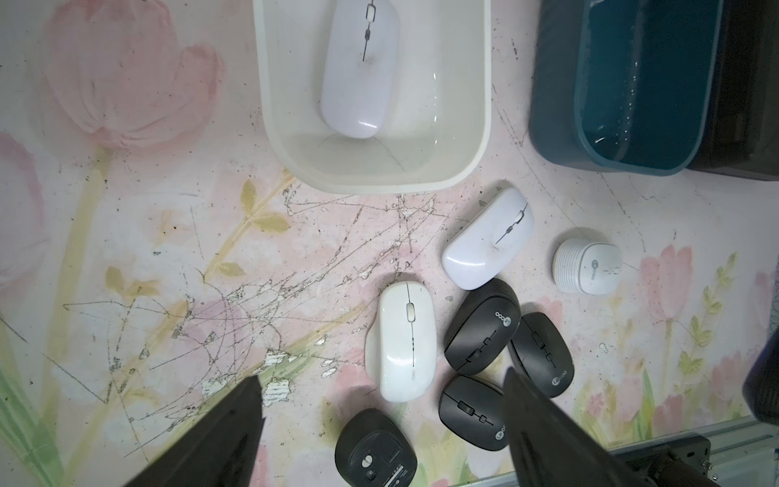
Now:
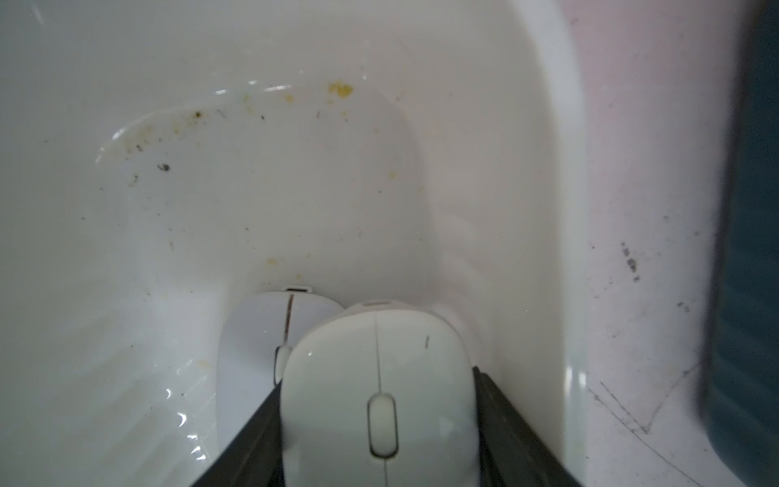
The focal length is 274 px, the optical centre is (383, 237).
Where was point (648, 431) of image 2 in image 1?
[521, 145]
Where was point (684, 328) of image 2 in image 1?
[533, 90]
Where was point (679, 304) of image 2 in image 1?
[531, 77]
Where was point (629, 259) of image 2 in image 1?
[514, 48]
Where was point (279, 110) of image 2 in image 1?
out of view
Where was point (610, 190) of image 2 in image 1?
[507, 14]
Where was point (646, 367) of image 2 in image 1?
[520, 106]
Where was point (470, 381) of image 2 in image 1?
moved
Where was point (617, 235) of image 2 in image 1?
[509, 35]
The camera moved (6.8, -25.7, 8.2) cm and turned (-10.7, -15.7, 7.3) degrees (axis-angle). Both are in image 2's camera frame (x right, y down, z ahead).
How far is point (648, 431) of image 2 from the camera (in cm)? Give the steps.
Match in image 1: (521, 145)
Lens distortion: small, but non-square pixels can throw off triangulation
Depth by eye ≈ 14.0 cm
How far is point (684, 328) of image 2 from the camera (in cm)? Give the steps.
Match in image 1: (533, 90)
Lens distortion: small, but non-square pixels can throw off triangulation
Depth by eye ≈ 12.5 cm
